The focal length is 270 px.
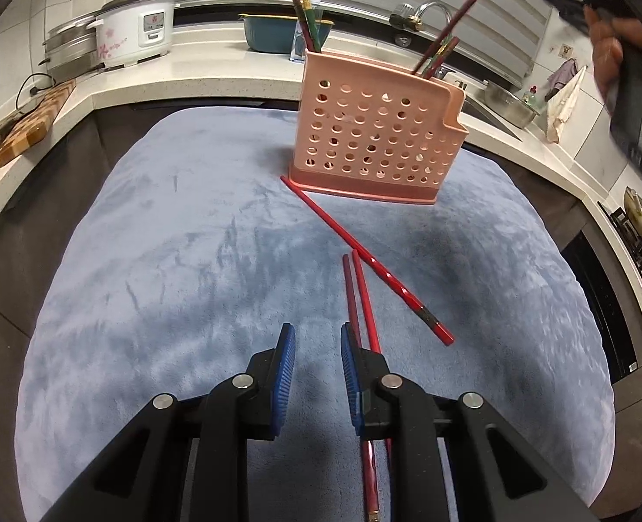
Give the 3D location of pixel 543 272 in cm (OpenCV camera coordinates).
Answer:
(30.0, 1.6, 26.9)

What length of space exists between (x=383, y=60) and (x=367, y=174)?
2.850 feet

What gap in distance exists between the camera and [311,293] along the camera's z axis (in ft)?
0.657

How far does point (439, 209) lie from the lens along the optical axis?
11.96 inches

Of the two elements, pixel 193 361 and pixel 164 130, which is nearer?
pixel 193 361

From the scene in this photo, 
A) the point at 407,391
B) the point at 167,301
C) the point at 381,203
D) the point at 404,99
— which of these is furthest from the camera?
the point at 381,203

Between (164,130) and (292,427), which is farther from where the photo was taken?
(164,130)

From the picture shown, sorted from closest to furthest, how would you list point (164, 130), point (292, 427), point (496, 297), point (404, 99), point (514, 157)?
point (292, 427) < point (404, 99) < point (496, 297) < point (164, 130) < point (514, 157)

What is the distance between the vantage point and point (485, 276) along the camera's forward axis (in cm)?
24.1

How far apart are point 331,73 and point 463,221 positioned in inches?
8.90

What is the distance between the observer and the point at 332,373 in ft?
0.542

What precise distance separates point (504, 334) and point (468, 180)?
0.899ft

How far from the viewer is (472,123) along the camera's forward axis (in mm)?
496

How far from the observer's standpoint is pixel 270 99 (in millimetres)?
416

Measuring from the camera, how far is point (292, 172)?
0.899 feet

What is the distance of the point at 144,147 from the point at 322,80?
27.4cm

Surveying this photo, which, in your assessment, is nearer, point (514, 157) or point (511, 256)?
point (511, 256)

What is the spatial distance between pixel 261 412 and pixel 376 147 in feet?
0.804

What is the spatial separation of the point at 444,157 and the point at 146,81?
1.749ft

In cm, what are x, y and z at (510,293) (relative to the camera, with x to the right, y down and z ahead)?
(20.3, 3.5, 23.3)

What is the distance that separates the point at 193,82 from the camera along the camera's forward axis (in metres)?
0.362

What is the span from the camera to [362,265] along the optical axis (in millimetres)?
227

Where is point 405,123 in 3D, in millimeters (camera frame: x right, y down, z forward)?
(80, -131, 223)
